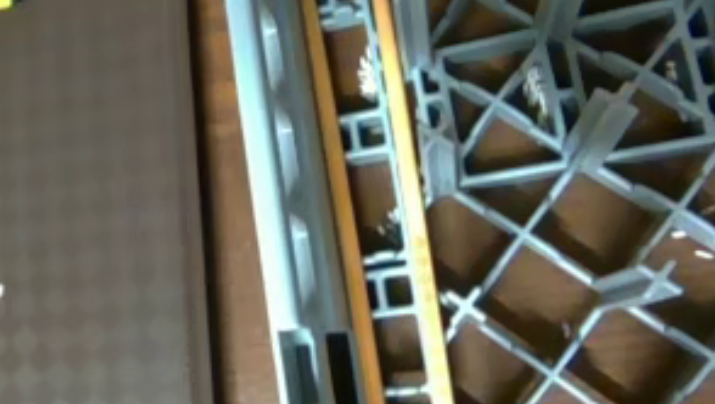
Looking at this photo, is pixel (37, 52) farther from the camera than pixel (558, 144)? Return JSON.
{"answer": true}
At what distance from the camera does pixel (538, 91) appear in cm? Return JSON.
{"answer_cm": 32.8}
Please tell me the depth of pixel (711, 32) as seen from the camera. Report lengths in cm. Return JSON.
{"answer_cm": 32.8}
